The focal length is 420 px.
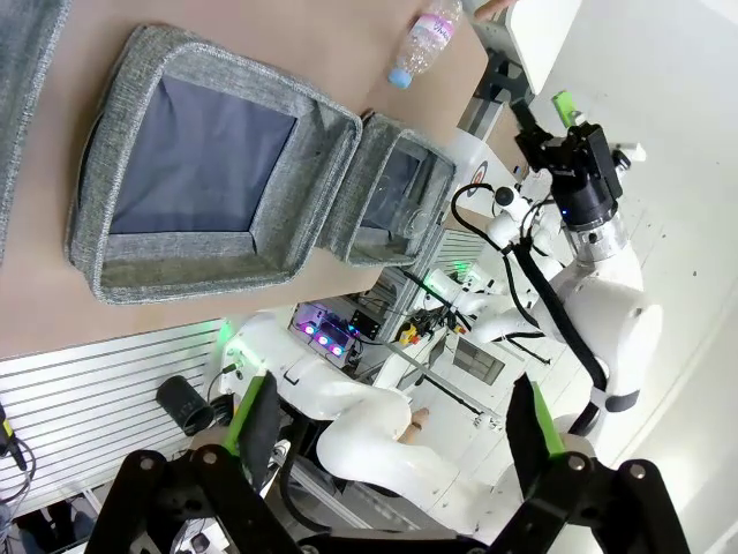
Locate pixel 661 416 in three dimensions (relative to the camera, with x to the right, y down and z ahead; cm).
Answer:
(234.6, 109.2, 275.2)

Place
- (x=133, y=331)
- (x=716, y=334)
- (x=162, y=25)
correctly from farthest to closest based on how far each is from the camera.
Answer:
(x=716, y=334) > (x=133, y=331) > (x=162, y=25)

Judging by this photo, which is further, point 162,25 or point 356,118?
point 356,118

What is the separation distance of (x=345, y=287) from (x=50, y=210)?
24.49 inches

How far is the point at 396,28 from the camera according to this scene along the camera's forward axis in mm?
516

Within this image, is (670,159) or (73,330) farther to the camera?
(670,159)

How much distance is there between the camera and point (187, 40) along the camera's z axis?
0.235 meters

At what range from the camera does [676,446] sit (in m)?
2.209

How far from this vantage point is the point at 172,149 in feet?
1.159

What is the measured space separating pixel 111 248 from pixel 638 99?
142.18 inches

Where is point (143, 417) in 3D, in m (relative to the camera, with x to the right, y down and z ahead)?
(-0.467, 0.272, 0.731)

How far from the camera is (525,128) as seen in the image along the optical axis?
0.483m

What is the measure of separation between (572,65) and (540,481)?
12.083 feet

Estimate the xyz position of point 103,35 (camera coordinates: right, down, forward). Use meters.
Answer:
(-0.209, -0.190, 0.233)

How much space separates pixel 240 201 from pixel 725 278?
3680mm

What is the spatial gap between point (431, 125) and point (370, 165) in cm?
27.1

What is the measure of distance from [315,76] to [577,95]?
3.376 meters

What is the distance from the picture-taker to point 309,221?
506 millimetres

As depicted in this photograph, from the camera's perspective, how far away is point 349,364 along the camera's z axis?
2541 millimetres

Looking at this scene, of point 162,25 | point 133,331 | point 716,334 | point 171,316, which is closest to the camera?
point 162,25

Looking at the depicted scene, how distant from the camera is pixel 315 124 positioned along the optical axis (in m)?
0.478

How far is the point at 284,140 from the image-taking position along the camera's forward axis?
1.550 ft
